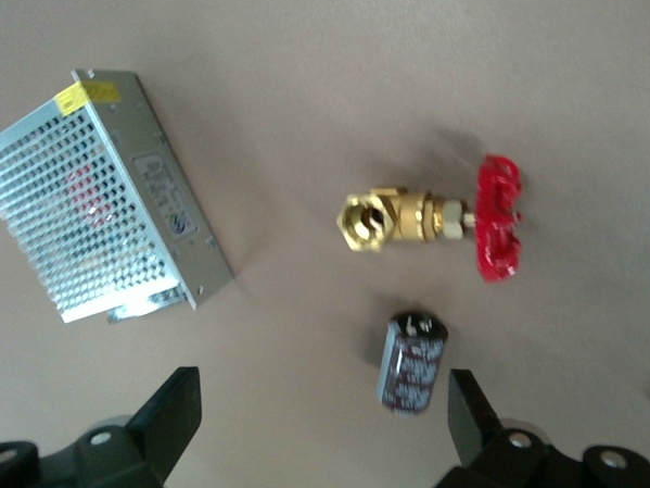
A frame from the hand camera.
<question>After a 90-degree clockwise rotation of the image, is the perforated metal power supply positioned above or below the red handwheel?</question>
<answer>above</answer>
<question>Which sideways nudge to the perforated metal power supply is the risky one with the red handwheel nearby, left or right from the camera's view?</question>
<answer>right</answer>
